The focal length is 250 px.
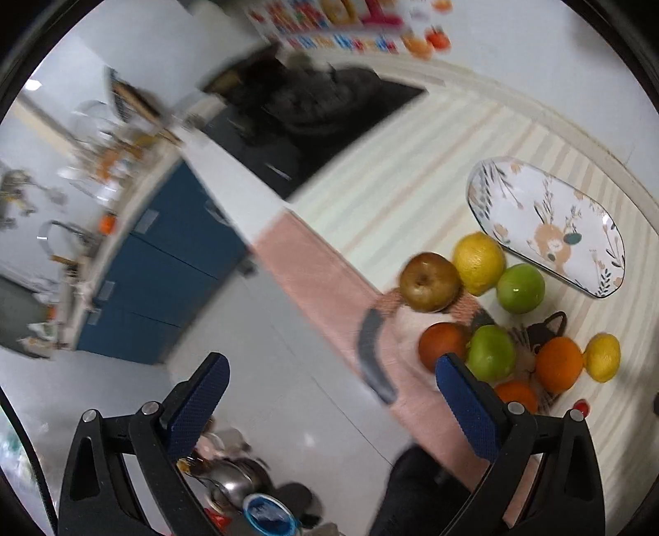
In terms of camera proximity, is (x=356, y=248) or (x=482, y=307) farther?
(x=356, y=248)

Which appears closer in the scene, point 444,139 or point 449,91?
point 444,139

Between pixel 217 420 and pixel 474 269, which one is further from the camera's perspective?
pixel 217 420

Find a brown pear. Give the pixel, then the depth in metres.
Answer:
[429,280], 0.235 metres

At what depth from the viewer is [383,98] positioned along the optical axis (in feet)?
1.420

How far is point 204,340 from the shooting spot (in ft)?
4.527

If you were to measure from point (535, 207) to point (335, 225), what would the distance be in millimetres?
299

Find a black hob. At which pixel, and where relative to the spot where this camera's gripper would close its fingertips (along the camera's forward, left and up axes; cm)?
(314, 119), offset (30.2, 3.4, 35.6)

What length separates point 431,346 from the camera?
22.1 cm

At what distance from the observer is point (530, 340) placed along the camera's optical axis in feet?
0.721

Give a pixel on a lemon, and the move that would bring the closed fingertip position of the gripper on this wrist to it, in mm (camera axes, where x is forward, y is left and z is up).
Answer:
[479, 263], offset (93, -150, 51)

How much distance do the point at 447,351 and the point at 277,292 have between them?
115.8 cm

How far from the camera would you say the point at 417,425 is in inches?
9.35

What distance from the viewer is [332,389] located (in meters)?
1.035

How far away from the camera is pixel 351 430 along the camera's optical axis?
94.5 centimetres

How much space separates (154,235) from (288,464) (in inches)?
47.83

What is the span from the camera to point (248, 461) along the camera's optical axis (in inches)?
39.72

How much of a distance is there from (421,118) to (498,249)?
0.313 m

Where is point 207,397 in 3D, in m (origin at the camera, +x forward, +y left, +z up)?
(0.089, 0.052, -0.049)

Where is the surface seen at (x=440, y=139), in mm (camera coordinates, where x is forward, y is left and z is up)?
(352, -186, 239)
